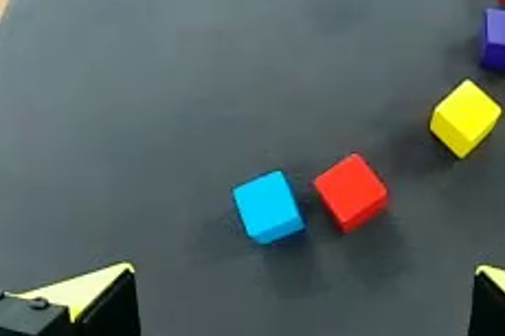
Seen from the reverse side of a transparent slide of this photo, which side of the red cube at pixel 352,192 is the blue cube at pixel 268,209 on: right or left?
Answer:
right
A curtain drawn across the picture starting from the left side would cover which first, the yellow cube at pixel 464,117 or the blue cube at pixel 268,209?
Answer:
the blue cube
